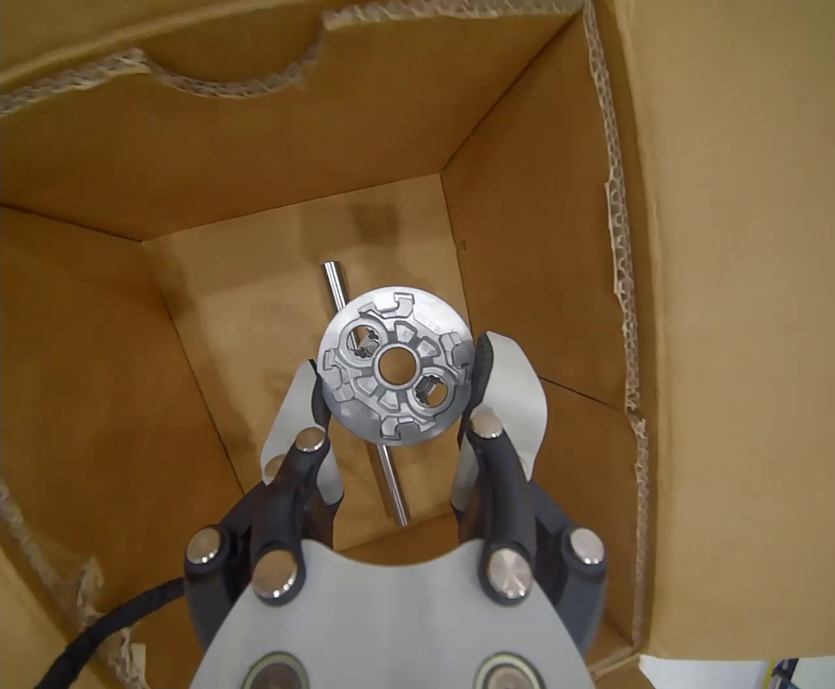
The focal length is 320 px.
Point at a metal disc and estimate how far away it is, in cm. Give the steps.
Location: (383, 410)
Endpoints: (386, 444), (403, 286)
Size in the image = sqrt((403 - 386)^2 + (444 - 286)^2) = 159 px
True size: about 5.7 cm
Depth = focal length * true size / size in the image = 320 * 5.7 / 159 = 11.5 cm
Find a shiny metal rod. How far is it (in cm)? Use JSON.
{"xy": [395, 503], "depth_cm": 27.0}
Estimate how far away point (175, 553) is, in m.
0.16
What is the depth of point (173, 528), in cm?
16.4
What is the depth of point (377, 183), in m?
0.23
